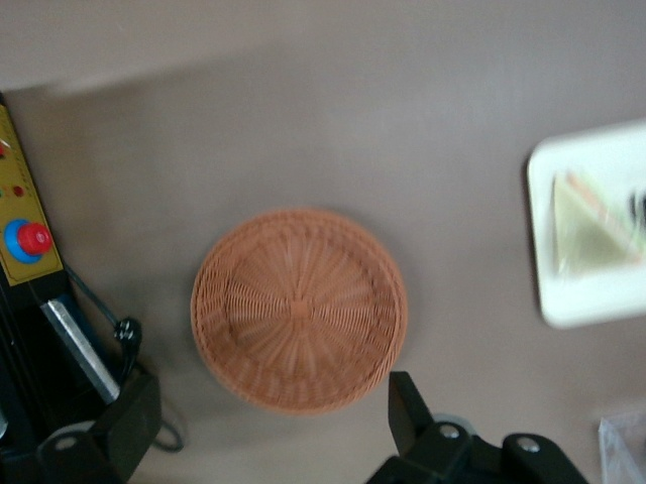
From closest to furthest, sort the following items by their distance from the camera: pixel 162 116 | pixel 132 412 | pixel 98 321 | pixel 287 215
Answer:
pixel 132 412, pixel 287 215, pixel 162 116, pixel 98 321

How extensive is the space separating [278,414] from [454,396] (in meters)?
0.278

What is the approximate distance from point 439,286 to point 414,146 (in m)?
0.206

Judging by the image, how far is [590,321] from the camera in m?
0.585

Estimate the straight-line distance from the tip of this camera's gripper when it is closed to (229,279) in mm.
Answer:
410

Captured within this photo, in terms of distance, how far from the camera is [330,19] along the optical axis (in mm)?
515

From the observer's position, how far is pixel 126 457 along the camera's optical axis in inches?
4.73

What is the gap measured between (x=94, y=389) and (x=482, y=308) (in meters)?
0.572

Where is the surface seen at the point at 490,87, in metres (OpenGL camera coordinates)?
(0.223, 0.218, -0.528)

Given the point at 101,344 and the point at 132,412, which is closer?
the point at 132,412

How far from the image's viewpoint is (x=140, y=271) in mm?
574

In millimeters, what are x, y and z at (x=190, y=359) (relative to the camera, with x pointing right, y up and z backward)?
(-208, -172, -598)

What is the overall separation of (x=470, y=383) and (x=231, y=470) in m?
0.408

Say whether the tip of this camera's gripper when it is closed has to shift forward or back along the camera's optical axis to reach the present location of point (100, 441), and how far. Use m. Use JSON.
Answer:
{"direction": "back", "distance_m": 0.055}

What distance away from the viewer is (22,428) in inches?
17.87

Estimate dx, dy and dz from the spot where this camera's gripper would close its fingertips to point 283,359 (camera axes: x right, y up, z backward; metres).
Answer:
(-0.051, -0.114, -0.418)

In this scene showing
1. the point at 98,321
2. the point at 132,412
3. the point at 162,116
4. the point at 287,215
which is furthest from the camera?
the point at 98,321

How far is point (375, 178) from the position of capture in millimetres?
550

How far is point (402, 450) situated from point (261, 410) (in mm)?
542

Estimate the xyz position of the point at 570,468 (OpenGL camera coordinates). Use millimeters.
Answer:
(57, -52, -91)

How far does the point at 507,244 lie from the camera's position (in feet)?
1.856

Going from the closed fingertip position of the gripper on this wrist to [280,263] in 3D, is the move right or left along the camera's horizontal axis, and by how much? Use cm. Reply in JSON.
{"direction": "left", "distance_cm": 5.3}

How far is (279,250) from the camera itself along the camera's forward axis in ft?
1.814

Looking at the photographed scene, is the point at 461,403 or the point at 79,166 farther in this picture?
the point at 461,403

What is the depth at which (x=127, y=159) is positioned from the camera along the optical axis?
0.547 meters

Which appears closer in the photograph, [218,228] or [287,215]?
[287,215]

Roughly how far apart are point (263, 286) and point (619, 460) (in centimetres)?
62.8
